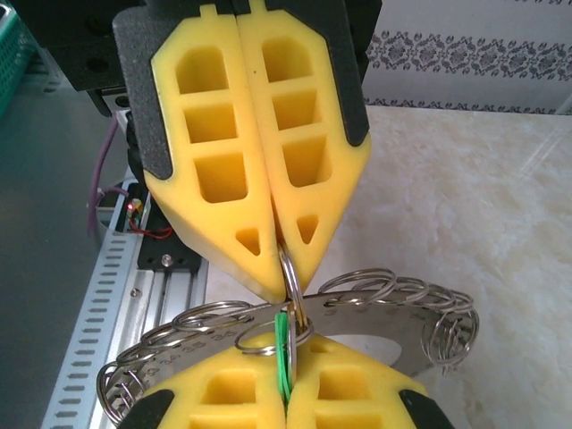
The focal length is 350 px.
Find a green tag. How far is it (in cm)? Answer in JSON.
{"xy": [281, 319], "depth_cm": 7.7}
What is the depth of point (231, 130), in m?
0.081
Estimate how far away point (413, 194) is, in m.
0.516
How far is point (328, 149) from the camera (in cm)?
7.9
